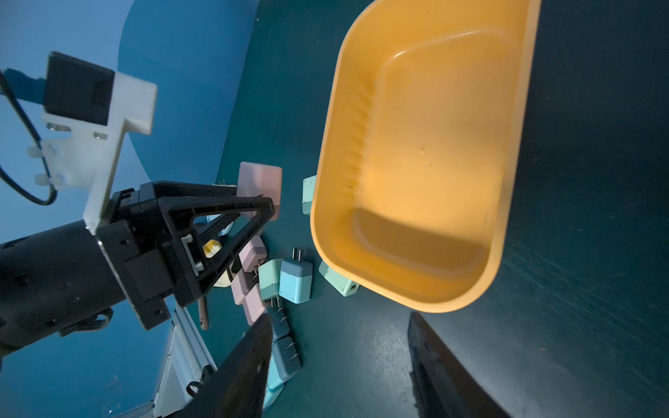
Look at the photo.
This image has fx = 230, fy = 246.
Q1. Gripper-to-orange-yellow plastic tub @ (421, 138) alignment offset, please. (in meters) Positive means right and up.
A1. (+0.085, +0.032)

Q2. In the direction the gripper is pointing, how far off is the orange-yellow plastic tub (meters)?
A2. 0.183

